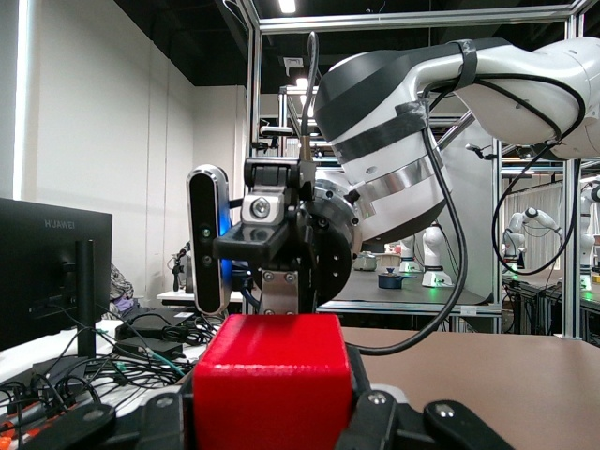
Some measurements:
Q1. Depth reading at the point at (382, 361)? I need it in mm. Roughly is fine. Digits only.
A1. 1019

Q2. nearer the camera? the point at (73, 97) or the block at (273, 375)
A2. block at (273, 375)

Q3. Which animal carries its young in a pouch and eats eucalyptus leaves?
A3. The koala.

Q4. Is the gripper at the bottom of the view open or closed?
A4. Closed around a red object.

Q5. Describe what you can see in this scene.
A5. This looks like a robotics lab, with a large white and black robot arm reaching in over a brown table. A red object is in front of the camera, and a black monitor and a tangle of cables are on the left. More white robot arms stand in the background among metal frames.

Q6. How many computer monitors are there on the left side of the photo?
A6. There is one monitor on the left.

